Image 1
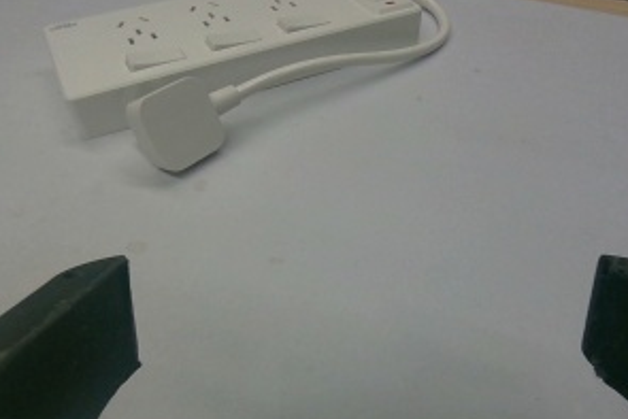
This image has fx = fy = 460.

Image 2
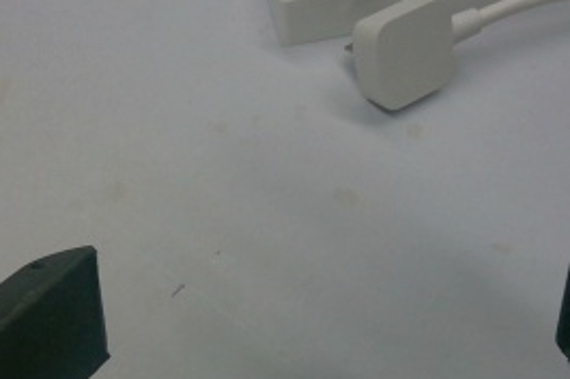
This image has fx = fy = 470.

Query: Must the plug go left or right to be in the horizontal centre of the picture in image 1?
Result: right
